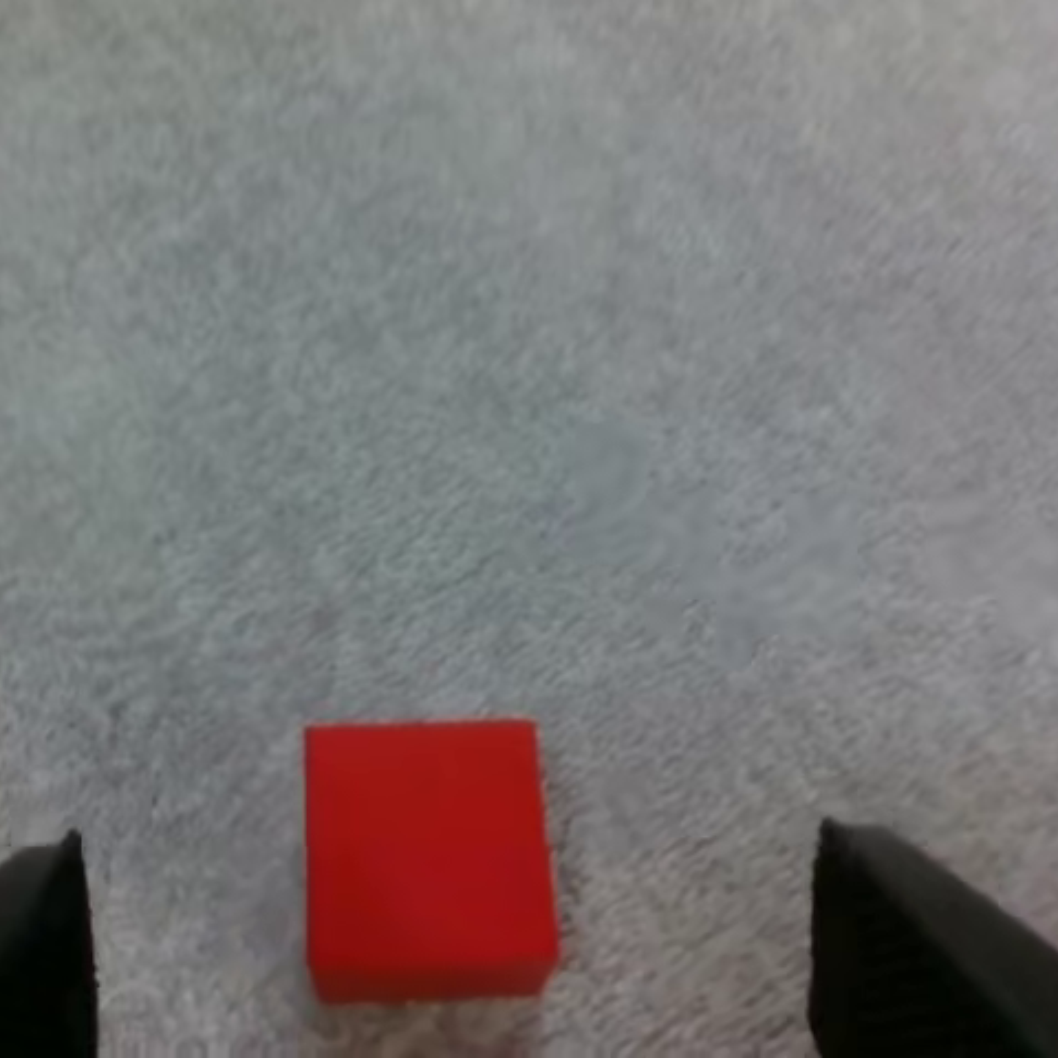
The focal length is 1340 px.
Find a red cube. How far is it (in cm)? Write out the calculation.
Pixel: (430, 887)
Edge pixels: (426, 722), (433, 1000)
Span in the image = √((433 − 426)² + (1000 − 722)²) = 278 px
Real span ≈ 4.8 cm
Depth = focal length × real span ÷ span in the image = 1340 × 4.8 ÷ 278 = 23.1 cm
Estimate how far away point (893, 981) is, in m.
0.094
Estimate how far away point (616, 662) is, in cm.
27.0
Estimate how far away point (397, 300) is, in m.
0.310
